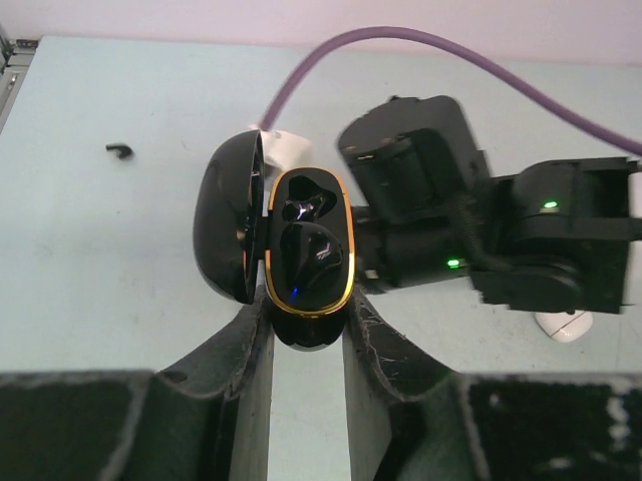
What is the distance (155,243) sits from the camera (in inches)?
17.18

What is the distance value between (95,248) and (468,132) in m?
0.362

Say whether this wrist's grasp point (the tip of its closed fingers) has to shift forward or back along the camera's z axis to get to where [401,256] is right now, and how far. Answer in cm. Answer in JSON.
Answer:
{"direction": "forward", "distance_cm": 12.6}

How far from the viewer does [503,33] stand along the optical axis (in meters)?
0.729

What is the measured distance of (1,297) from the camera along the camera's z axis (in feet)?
1.249

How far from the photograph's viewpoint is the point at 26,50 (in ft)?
2.025

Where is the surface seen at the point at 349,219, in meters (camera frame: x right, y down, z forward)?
(0.008, -0.006, 0.119)

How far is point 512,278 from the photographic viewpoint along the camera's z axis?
0.224m

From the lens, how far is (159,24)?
633 mm

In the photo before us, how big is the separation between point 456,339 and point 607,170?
0.229 meters

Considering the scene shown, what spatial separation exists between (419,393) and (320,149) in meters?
0.509

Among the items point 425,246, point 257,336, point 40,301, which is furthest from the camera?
point 40,301

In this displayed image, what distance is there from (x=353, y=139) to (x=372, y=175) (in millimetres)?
25

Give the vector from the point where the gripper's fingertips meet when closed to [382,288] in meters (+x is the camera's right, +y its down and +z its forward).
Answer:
(0.045, 0.015, 0.148)

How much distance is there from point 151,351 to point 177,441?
1.169 feet

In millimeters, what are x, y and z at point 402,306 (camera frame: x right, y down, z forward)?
(82, 66, 432)

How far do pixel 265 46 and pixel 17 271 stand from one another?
1.576 feet

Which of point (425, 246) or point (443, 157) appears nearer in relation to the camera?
point (443, 157)

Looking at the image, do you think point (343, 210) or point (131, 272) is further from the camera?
point (131, 272)

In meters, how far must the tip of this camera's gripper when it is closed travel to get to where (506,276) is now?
0.126

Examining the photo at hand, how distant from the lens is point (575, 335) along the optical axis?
0.418 meters

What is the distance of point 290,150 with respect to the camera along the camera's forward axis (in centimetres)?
29.6

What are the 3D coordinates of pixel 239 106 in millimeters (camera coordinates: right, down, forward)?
(-111, -181, 582)

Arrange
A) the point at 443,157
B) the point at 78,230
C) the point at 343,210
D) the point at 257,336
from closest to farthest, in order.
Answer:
the point at 257,336, the point at 343,210, the point at 443,157, the point at 78,230

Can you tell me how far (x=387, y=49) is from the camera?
721mm

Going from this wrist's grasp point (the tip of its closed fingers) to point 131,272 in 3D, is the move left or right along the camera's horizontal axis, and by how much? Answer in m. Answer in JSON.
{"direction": "left", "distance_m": 0.179}

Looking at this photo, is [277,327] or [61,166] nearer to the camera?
[277,327]
